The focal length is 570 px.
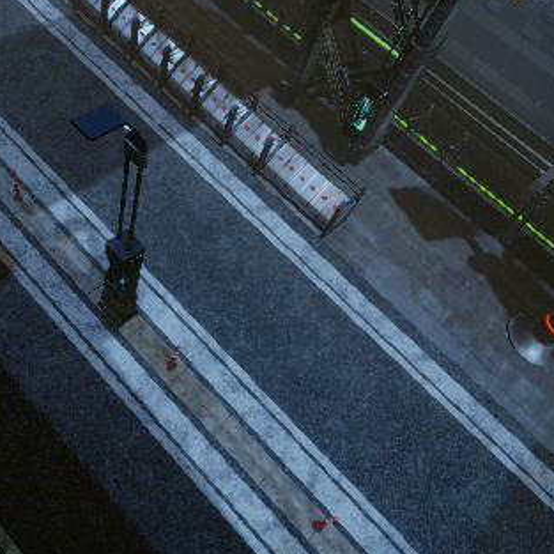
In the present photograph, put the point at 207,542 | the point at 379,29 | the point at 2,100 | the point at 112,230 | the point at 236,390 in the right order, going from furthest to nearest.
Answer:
the point at 379,29
the point at 2,100
the point at 112,230
the point at 236,390
the point at 207,542

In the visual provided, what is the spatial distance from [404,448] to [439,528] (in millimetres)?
1531

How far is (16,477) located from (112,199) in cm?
623

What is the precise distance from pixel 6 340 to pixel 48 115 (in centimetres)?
596

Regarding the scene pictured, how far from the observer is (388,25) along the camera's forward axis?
621 inches

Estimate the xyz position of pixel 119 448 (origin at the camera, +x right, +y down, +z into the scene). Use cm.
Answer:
(-286, 309, 993)

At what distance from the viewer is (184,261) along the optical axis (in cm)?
1235

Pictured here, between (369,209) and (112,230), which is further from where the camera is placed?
(369,209)

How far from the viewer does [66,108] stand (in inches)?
533

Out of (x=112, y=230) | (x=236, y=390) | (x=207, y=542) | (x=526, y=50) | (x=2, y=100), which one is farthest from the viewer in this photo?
(x=526, y=50)

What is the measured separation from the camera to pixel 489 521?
11.4m

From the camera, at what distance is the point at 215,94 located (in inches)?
570

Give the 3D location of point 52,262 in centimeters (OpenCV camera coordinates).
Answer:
(-471, -29, 1138)

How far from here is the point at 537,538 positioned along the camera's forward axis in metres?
11.5

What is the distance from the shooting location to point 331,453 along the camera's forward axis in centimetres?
1112

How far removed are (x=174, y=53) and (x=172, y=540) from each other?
11230 millimetres

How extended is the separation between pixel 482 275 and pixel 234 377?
716 centimetres

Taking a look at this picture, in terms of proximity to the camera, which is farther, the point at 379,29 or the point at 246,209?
the point at 379,29

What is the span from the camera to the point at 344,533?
10.5 meters

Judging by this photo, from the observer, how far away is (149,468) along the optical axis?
993cm

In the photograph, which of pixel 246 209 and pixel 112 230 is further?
pixel 246 209

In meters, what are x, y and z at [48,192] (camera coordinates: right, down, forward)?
(-5.13, -1.90, 12.19)

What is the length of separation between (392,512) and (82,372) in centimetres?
640
